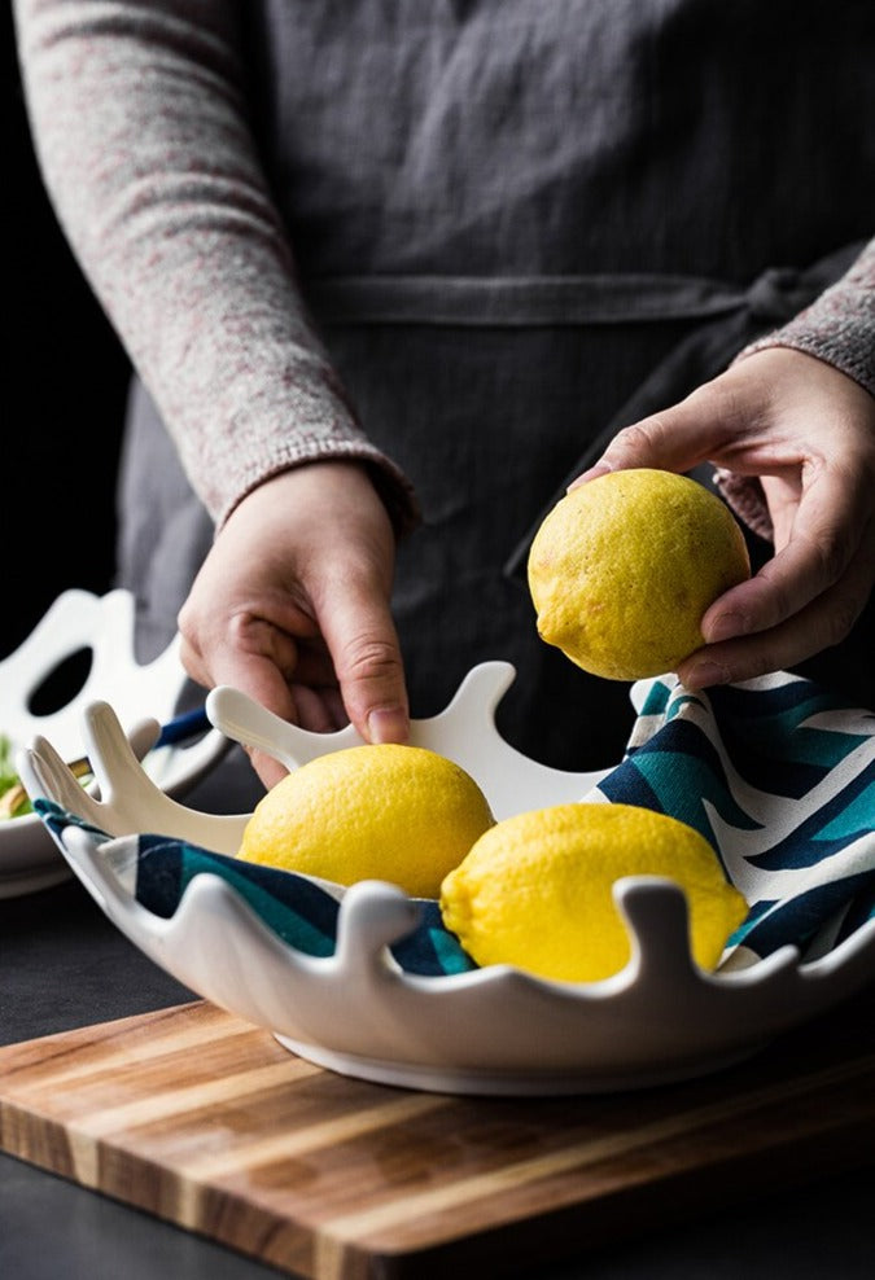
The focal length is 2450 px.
Whats the length of the yellow lemon @ (573, 884)
(Unit: millimeters) No need to be exact. Number only.
Answer: 83
